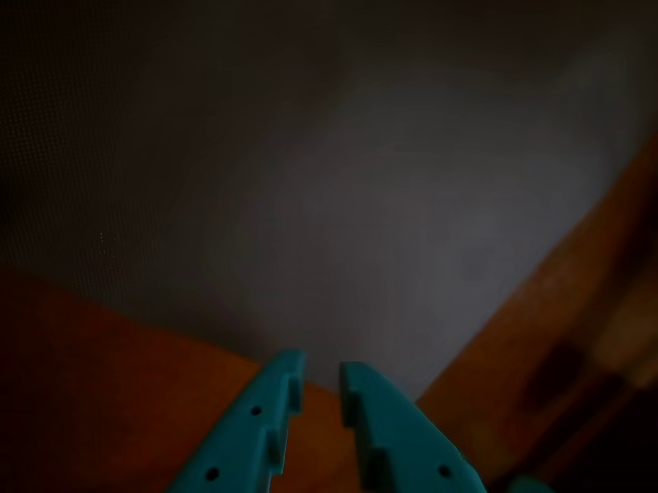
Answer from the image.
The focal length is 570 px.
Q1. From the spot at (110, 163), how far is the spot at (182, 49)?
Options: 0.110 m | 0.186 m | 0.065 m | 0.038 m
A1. 0.038 m

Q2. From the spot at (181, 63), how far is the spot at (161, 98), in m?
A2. 0.011 m.

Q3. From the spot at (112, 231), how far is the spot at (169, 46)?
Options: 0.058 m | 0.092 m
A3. 0.058 m

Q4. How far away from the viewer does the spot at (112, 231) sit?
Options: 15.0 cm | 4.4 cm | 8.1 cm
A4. 15.0 cm

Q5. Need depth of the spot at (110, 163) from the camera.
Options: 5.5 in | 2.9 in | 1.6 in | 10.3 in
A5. 5.5 in

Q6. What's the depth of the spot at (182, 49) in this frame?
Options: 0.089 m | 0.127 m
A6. 0.127 m

